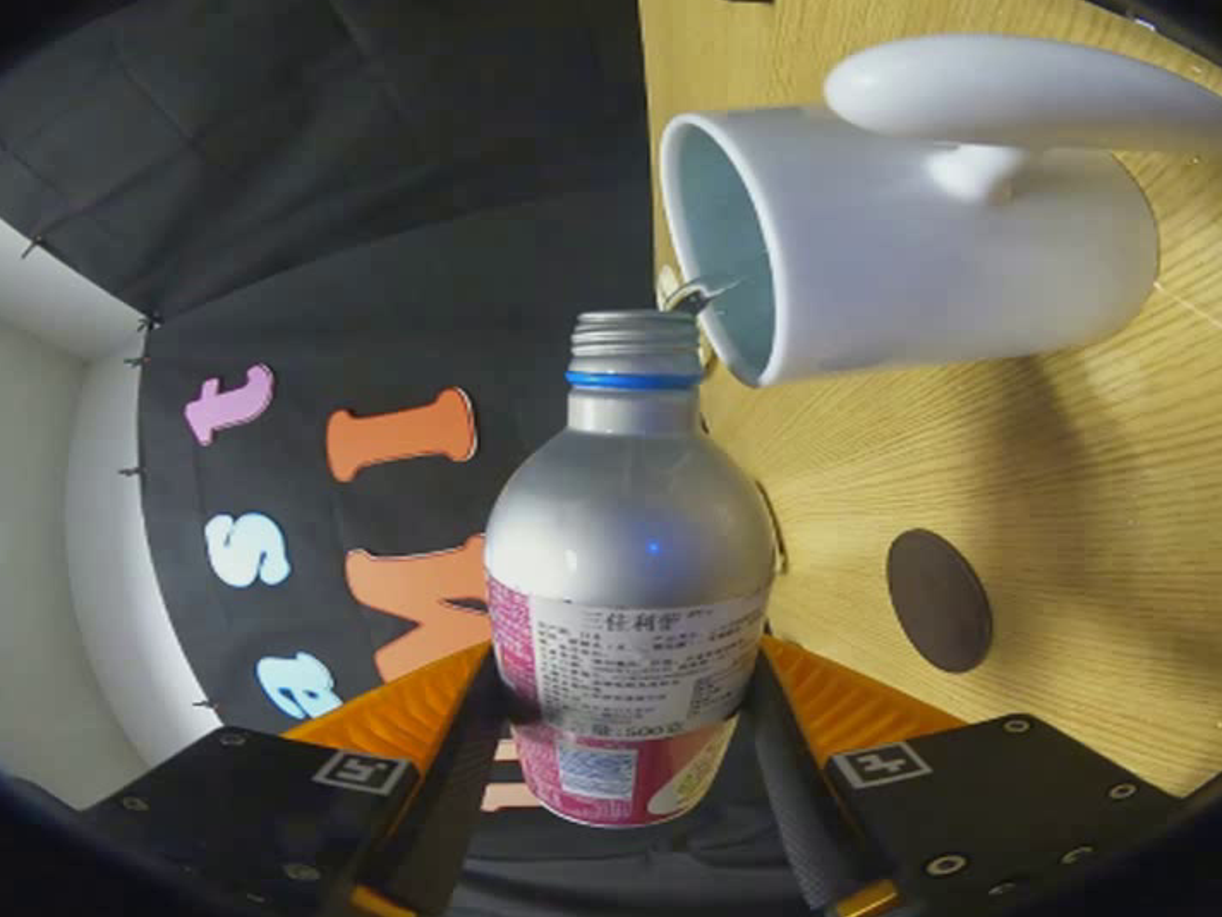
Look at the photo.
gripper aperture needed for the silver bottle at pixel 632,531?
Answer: 2.3 in
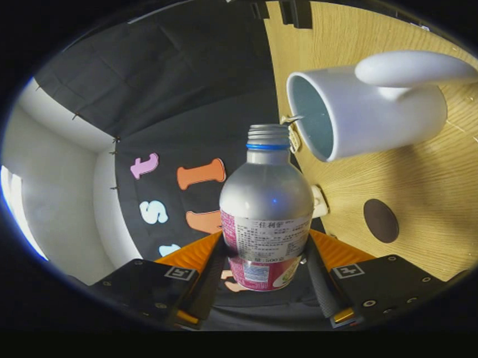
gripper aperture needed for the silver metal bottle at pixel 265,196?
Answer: 2.2 in
